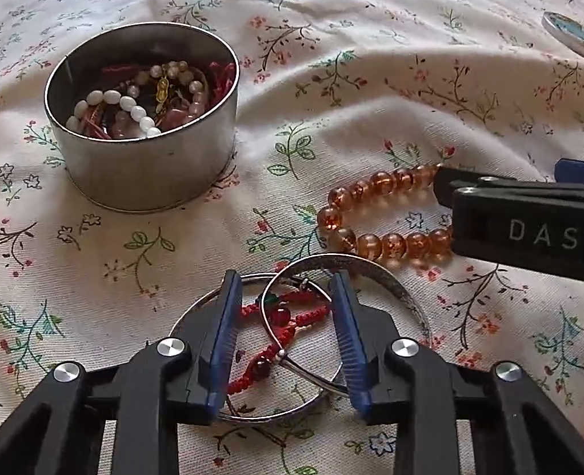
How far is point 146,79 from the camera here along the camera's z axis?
0.173 metres

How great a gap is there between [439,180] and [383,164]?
0.101 ft

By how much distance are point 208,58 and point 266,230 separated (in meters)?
0.102

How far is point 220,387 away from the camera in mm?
79

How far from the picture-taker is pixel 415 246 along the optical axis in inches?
5.77

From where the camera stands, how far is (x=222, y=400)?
7.8 cm

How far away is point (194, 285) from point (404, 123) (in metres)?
0.137

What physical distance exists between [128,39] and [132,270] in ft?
0.431

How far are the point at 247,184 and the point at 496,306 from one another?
126 millimetres

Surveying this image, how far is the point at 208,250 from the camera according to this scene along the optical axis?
150 millimetres

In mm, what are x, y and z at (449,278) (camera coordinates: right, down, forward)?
(68, 19, 141)

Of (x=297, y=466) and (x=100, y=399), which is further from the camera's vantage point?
(x=297, y=466)

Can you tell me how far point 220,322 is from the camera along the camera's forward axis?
0.316 feet

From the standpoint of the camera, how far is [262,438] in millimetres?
109

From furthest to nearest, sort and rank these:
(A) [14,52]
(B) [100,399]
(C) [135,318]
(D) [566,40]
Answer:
(D) [566,40] > (A) [14,52] > (C) [135,318] > (B) [100,399]

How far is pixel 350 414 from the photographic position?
11.3 cm

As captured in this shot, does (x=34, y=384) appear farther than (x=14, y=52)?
No

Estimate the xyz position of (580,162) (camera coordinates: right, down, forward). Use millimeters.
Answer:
(177, -38, 158)

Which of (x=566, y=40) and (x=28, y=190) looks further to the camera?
(x=566, y=40)

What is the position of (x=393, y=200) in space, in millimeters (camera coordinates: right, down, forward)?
(48, -17, 162)

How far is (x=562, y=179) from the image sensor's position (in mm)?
167

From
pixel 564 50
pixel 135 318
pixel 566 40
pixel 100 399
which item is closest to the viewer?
pixel 100 399

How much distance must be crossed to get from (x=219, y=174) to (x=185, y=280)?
5.9 cm
